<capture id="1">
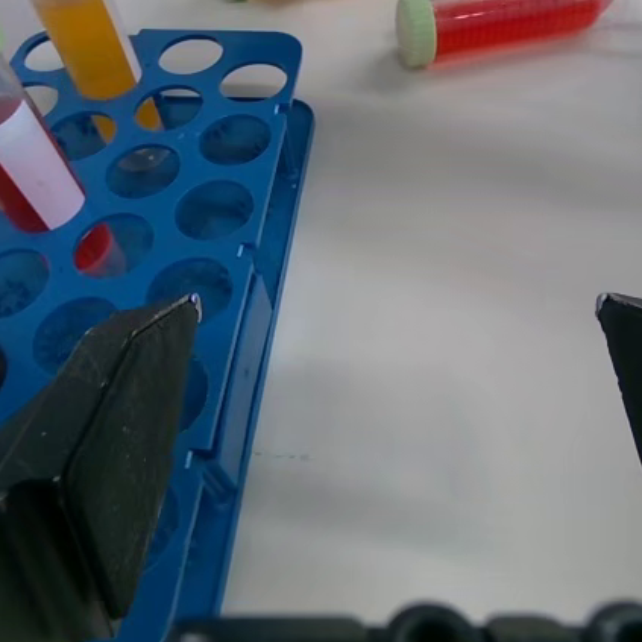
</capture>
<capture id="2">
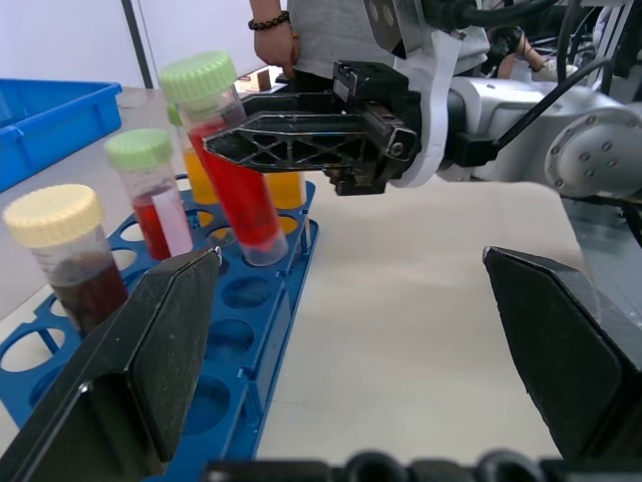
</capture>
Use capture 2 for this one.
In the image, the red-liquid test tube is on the left.
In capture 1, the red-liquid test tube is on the right.
